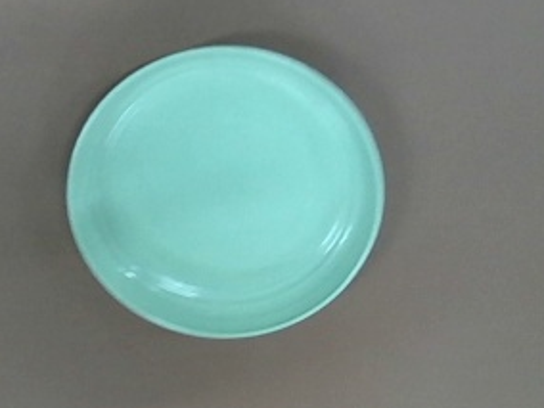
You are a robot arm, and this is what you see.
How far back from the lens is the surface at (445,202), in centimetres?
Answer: 50.3
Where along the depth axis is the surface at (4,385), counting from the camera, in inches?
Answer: 21.4
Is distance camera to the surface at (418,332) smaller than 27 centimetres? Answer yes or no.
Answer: no
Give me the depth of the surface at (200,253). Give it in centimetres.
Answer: 50.6
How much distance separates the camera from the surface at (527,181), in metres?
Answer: 0.499
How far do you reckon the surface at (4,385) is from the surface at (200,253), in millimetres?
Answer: 187
